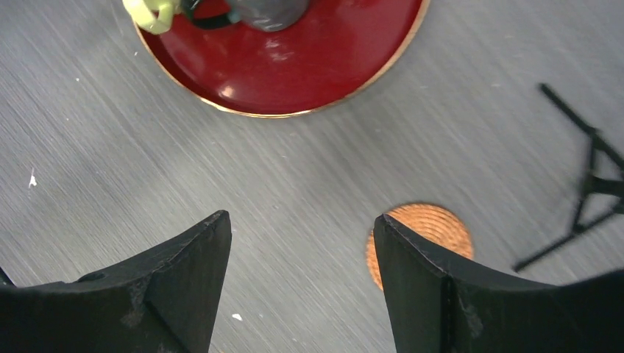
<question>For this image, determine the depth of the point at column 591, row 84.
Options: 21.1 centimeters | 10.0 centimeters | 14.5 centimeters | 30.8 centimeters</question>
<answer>30.8 centimeters</answer>
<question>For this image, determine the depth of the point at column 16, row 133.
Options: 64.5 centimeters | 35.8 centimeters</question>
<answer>35.8 centimeters</answer>
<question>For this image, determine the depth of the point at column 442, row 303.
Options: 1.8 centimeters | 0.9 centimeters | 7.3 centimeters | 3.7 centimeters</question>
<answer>7.3 centimeters</answer>
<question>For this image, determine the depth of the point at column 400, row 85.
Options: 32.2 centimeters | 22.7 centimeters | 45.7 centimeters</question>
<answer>32.2 centimeters</answer>
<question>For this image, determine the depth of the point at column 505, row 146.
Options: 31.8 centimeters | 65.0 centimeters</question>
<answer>31.8 centimeters</answer>
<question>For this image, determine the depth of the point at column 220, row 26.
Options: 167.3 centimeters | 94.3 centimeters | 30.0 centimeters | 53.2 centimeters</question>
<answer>30.0 centimeters</answer>
